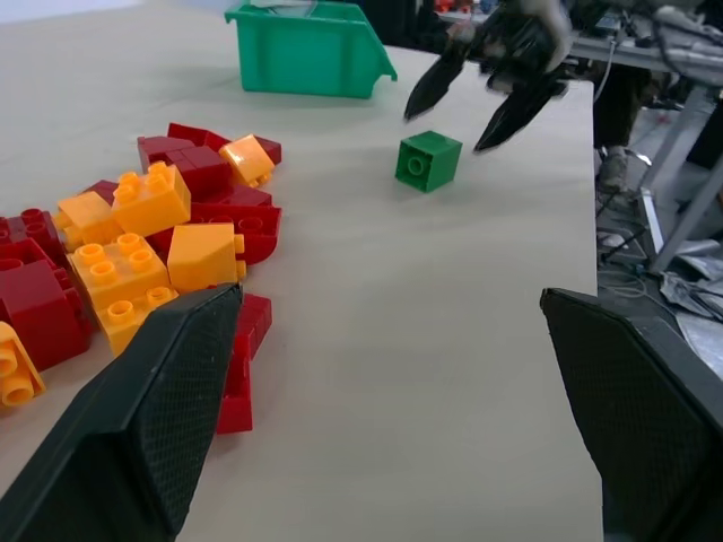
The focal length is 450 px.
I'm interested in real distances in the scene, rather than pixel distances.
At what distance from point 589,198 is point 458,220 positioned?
0.415 ft

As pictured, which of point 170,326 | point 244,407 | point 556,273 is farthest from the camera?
point 556,273

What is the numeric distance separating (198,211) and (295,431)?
0.429ft

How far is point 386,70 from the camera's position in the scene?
464mm

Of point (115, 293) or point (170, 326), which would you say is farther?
point (115, 293)

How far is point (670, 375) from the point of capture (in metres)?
0.063

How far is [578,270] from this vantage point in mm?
270

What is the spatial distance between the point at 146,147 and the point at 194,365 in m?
0.234

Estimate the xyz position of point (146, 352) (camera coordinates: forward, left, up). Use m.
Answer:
(0.066, 0.032, -0.012)

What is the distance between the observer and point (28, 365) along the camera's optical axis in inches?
6.11

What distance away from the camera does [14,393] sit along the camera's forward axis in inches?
6.19

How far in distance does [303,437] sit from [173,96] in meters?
0.416

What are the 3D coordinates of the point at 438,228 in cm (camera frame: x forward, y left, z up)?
(29.5, -5.1, 2.9)

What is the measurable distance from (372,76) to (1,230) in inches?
14.57

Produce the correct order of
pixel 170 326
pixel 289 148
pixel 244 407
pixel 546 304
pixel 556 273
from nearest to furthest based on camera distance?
pixel 170 326, pixel 546 304, pixel 244 407, pixel 556 273, pixel 289 148

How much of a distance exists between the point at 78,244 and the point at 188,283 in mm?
63

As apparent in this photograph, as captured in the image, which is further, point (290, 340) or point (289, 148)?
point (289, 148)

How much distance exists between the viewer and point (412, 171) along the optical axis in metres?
0.329

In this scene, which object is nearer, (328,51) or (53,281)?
(53,281)

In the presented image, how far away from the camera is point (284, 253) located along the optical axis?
0.846ft

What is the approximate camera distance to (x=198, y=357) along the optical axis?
0.243 feet

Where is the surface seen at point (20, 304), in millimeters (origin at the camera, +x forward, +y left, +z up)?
(157, 122, -11)

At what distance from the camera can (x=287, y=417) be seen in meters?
0.167
